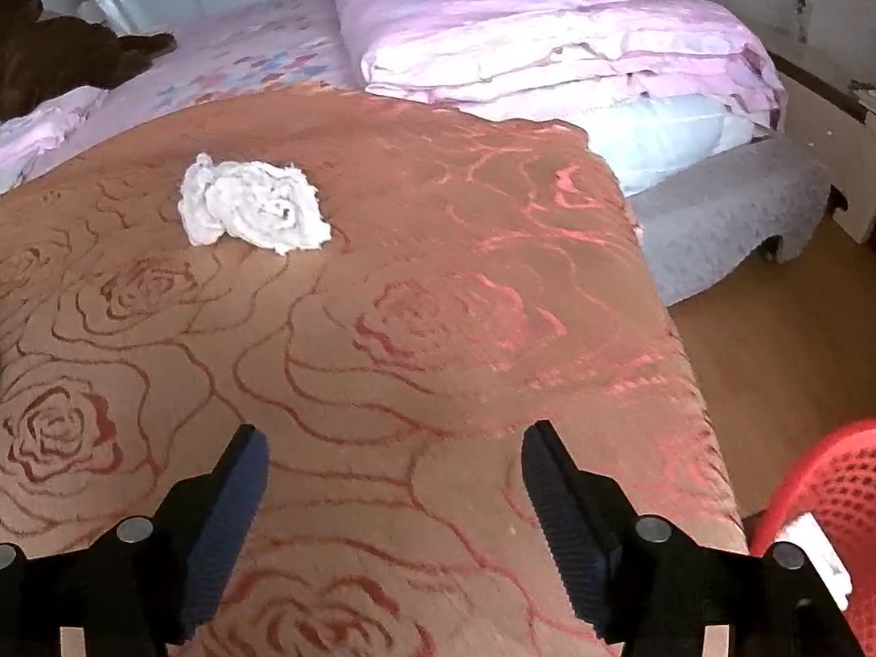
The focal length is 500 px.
(1) To grasp the white tissue at x=268, y=205, what opening width is needed in inches?
Solution: 1.6 inches
(2) So how far away from us is the white tissue at x=268, y=205 in this picture in inches?
Solution: 8.8 inches
